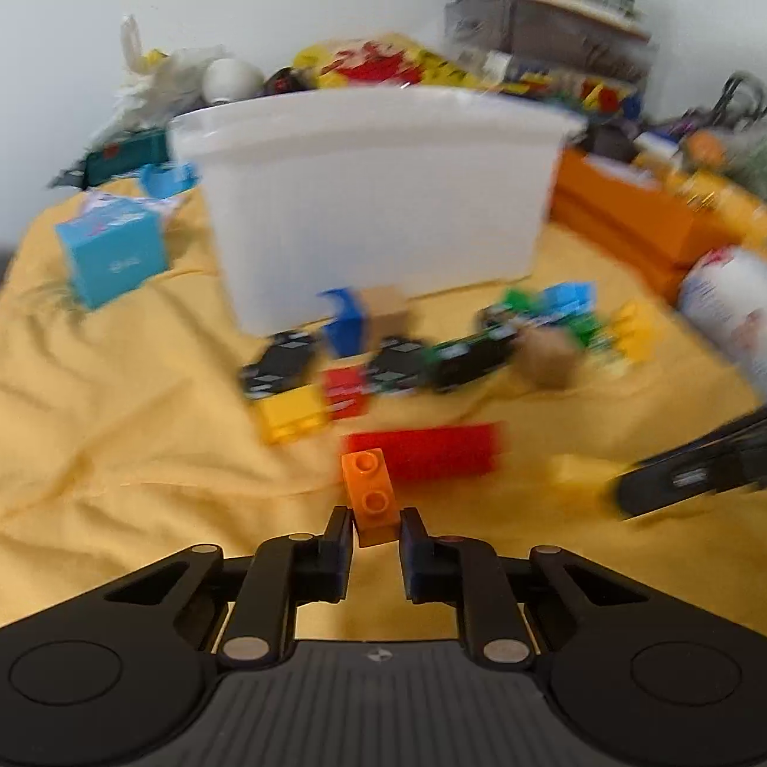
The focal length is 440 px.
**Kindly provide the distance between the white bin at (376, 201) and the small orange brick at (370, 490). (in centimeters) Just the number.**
17.4

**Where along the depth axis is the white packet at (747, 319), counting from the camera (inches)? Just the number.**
10.9

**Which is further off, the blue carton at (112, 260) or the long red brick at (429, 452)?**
blue carton

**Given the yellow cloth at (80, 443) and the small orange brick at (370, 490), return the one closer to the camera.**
small orange brick

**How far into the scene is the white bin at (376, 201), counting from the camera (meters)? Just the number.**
0.233

